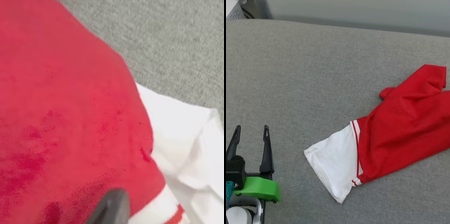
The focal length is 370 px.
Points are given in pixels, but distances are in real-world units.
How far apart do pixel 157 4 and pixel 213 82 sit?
0.053 meters

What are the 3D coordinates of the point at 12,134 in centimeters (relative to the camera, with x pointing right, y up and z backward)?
(-2.8, -0.7, -11.1)

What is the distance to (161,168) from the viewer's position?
5.46 inches

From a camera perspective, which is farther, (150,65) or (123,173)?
(150,65)

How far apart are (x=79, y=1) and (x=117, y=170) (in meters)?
0.109

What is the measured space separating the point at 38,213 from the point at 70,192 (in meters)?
0.011

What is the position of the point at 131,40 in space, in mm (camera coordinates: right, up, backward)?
(10, 34, -185)

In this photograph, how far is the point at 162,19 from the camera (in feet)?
0.630

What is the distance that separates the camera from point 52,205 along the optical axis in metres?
0.114

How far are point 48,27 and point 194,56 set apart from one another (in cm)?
7.7

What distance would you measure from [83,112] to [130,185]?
27 millimetres

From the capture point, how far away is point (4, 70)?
0.117 meters

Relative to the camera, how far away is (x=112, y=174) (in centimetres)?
11.5

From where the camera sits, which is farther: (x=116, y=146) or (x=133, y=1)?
(x=133, y=1)

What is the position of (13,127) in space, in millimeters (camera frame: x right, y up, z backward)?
(-28, -5, -111)

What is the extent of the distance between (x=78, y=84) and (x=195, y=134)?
2.09 inches

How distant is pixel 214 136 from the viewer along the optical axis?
145 millimetres

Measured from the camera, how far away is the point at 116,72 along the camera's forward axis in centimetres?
13.3

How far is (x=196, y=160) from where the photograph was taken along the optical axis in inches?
5.48

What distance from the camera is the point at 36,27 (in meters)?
0.131
